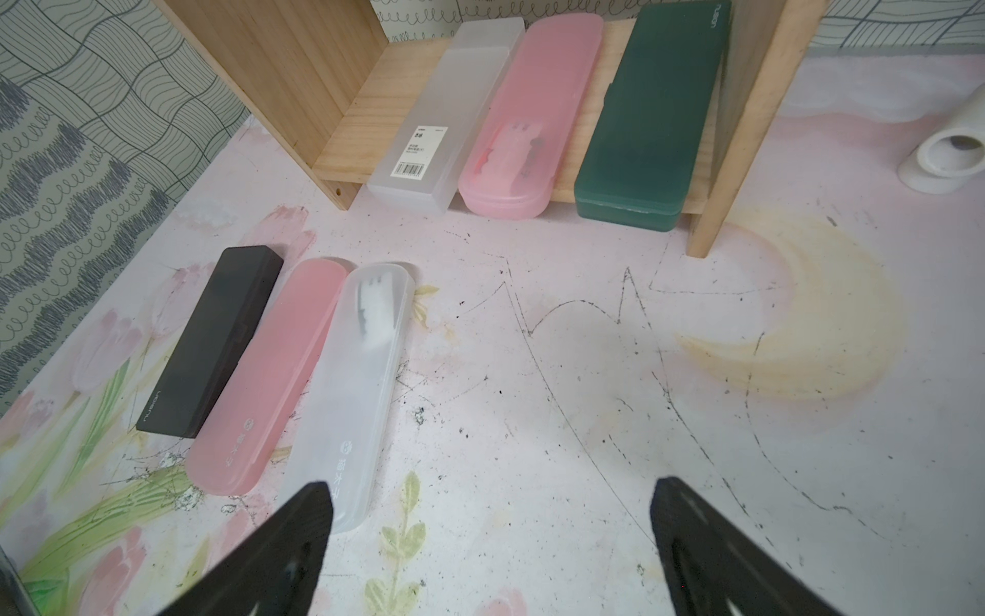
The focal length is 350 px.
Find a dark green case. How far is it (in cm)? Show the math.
Location: (637, 168)
Opposite edges: (605, 96), (704, 121)
Apparent size = √((704 - 605)² + (121 - 96)²) = 102 px
Physical size ≈ 7.2 cm
Depth = focal length · physical size / apparent size = 350 · 7.2 / 102 = 24.7 cm
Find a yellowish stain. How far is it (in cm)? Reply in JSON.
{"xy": [832, 347], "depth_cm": 23.5}
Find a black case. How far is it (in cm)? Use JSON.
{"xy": [220, 328], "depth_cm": 35.9}
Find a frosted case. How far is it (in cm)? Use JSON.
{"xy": [347, 403], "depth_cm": 29.8}
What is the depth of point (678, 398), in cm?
24.6
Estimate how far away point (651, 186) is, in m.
0.220
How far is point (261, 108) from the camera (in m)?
0.313
